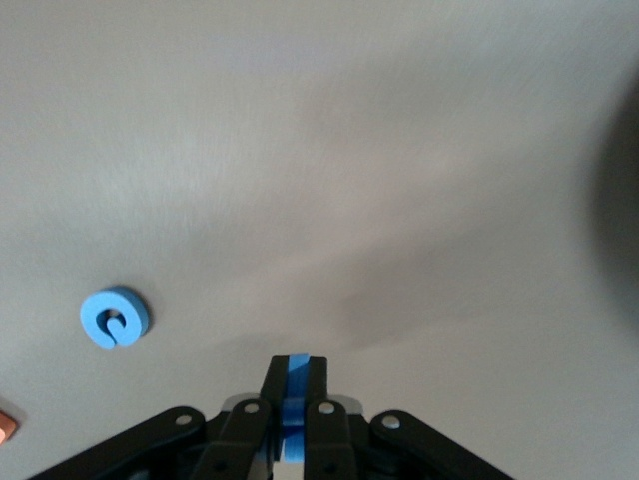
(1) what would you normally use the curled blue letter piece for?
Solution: learning letters and spelling
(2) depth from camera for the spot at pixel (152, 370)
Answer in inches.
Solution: The camera is 8.4 in from the spot at pixel (152, 370).
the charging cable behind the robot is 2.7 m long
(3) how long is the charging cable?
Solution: the charging cable is 2.7 m long.
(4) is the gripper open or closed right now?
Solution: closed, or nearly so
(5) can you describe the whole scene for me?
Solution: a black gripper with blue between its jaws reaches in from the bottom over a plain grey surface. a curled blue letter-shaped piece sits off to the left, and a bit of something orange pokes in at the left edge. there's a dark shadowy area on the right, and the rest of the surface is mostly empty.
